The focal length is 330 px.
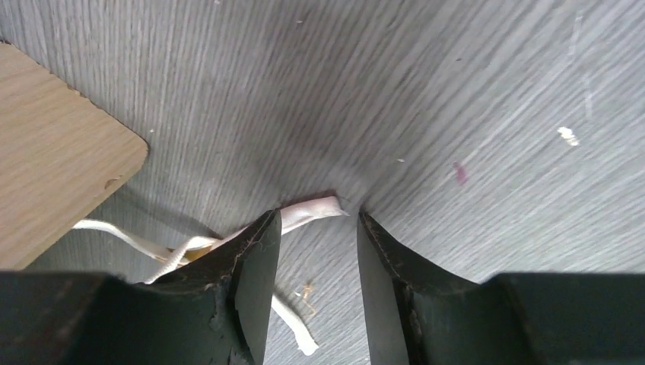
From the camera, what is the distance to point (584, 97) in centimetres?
9.9

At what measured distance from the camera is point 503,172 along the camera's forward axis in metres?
0.120

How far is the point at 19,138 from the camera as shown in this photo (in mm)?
122

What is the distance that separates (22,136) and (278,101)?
0.097 metres

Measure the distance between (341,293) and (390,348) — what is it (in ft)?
0.389

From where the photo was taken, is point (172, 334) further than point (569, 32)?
No

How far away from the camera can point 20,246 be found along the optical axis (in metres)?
0.106

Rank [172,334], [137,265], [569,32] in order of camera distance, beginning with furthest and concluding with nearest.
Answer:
[137,265] → [569,32] → [172,334]

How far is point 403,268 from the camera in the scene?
3.34 inches

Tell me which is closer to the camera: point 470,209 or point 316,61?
point 316,61

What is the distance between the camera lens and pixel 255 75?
12.1 cm

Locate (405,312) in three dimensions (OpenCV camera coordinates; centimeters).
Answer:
(1.5, 2.4, 6.2)

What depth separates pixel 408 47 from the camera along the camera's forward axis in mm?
102

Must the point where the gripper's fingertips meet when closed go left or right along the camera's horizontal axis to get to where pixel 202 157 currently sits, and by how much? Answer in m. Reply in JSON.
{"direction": "left", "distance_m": 0.053}

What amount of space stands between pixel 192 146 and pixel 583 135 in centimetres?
15.1

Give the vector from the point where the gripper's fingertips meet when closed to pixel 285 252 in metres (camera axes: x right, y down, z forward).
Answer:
(-0.018, 0.021, 0.031)

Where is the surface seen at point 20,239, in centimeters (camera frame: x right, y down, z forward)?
(-10.0, 1.8, 10.7)

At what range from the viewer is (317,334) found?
22.9 centimetres

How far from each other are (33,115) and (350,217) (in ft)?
0.449

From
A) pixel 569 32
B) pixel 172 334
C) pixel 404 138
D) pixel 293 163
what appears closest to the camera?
pixel 172 334

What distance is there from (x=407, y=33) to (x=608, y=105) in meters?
0.065

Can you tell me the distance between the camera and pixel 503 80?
0.102 metres

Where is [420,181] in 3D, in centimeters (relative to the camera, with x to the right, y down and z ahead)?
(3.9, -0.1, 13.1)

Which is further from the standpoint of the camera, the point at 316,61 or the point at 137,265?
the point at 137,265

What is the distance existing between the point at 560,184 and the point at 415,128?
5.6 centimetres

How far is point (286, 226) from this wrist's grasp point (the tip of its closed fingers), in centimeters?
2.1

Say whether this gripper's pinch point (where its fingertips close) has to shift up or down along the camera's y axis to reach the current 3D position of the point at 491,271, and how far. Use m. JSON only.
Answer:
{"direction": "down", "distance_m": 0.024}
